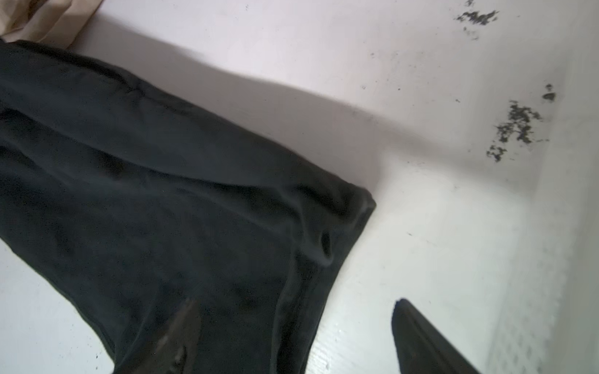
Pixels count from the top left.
> Measure the straight-line distance from pixel (113, 258) to pixel (241, 43). Report lengths in m.
0.242 m.
> Which has the larger depth value, pixel (586, 174) or pixel (153, 15)?
Pixel (153, 15).
> What's the z-distance of pixel (251, 265) from the camera? Report lengths in m.
0.225 m.
> What depth would a depth sensor at the camera report for pixel (499, 81)? Report lengths in m.
0.194 m.
> Need the farther of pixel (113, 258) and pixel (60, 93) from the camera.
Pixel (113, 258).
> How far is pixel (241, 43) from where the picture was taken? Report lengths in m.
0.247 m.
